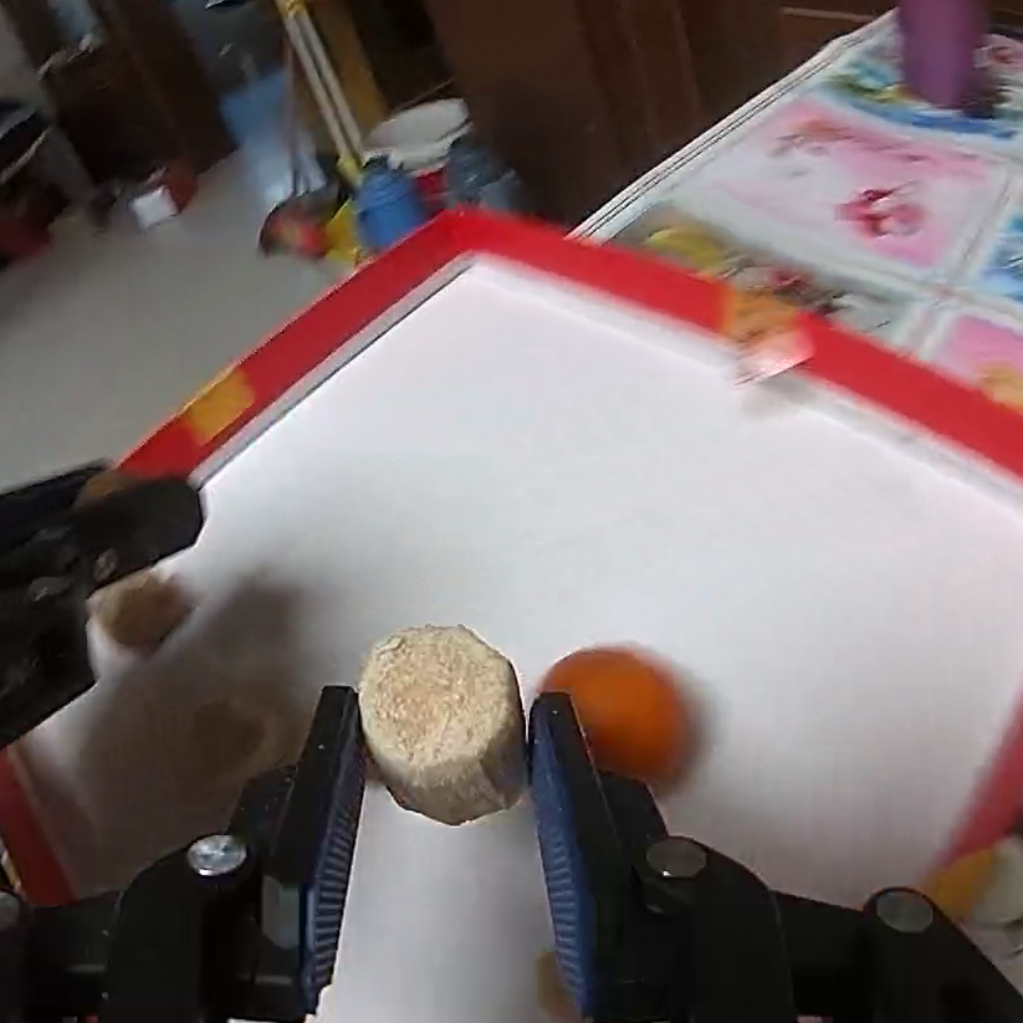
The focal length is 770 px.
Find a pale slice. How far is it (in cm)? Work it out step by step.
Position in the image: (438, 695)
Endpoints: (364, 736), (523, 713)
Size in the image = sqrt((523 - 364)^2 + (736 - 713)^2) = 161 px
Real size ≈ 2.3 cm
Distance from the camera = focal length * real size / size in the image = 770 * 2.3 / 161 = 11.0 cm
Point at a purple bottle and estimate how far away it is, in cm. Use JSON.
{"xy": [941, 67], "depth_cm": 31.0}
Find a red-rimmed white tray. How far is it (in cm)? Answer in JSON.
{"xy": [513, 431], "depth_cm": 23.3}
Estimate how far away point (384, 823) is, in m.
0.164
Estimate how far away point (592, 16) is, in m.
1.128
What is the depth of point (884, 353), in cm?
18.0
